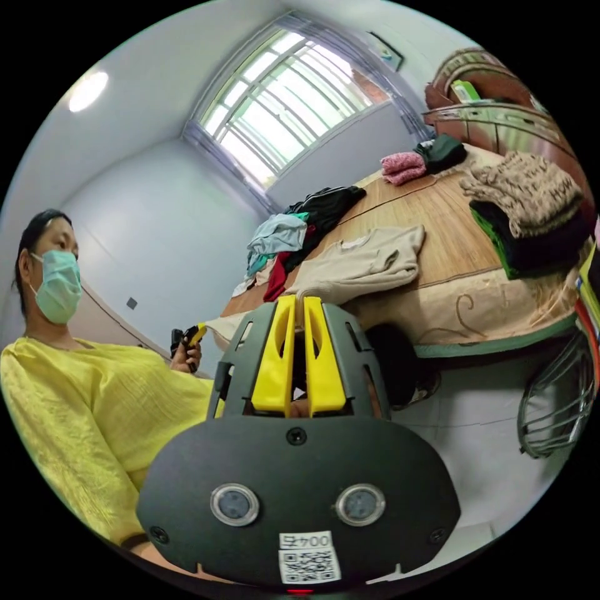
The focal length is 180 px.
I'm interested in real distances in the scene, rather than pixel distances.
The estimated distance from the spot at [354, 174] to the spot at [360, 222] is 69.4in.
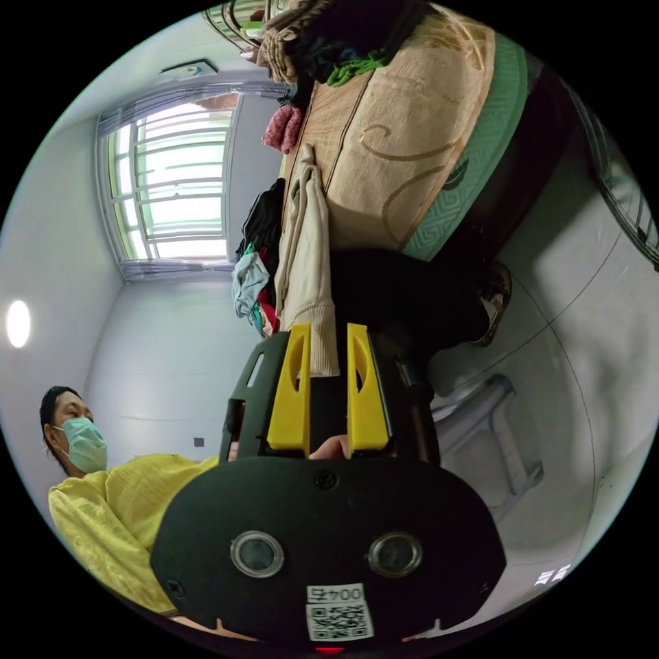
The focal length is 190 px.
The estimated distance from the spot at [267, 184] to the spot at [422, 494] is 113.6in.
